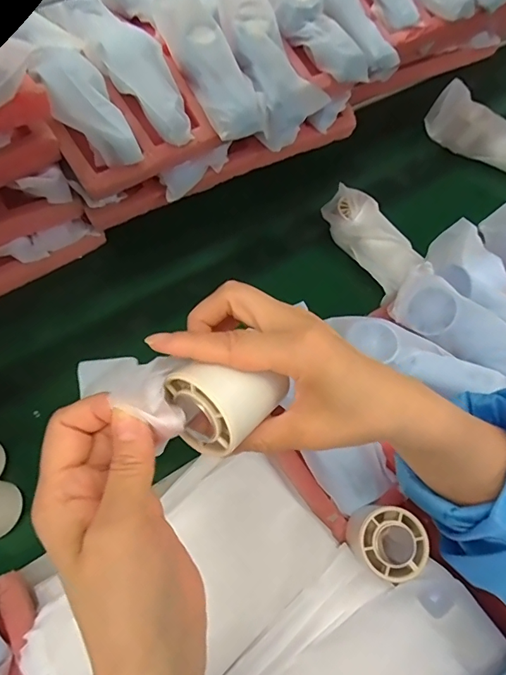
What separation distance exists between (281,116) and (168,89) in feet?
0.471

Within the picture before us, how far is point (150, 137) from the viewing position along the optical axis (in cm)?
56.2

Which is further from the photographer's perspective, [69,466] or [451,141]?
[451,141]

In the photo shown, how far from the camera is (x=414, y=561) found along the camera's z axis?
34.2 centimetres

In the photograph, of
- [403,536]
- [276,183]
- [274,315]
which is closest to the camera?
[274,315]

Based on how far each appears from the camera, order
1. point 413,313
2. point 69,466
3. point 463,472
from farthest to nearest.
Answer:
point 413,313
point 463,472
point 69,466

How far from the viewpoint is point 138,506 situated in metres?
0.190

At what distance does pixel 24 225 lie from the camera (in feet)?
1.875

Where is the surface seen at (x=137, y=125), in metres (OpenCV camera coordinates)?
(-0.144, -0.265, 0.558)

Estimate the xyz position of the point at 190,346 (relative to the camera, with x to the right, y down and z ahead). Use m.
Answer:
(-0.032, 0.004, 0.230)

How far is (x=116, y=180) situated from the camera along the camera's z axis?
0.548m

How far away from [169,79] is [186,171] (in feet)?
0.362

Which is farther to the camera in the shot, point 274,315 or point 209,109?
point 209,109

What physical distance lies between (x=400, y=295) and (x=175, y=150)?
0.325 metres

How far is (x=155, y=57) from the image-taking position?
55.0 centimetres

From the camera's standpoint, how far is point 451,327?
1.515 feet

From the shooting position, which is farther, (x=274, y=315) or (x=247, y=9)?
(x=247, y=9)

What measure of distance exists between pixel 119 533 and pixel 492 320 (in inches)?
16.58

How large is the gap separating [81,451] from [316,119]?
2.003ft

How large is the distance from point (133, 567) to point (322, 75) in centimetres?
65.7

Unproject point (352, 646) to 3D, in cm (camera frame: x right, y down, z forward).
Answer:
(7.7, 23.8, 34.4)

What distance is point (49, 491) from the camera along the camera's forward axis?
0.649 ft

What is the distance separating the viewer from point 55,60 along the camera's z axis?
532 millimetres
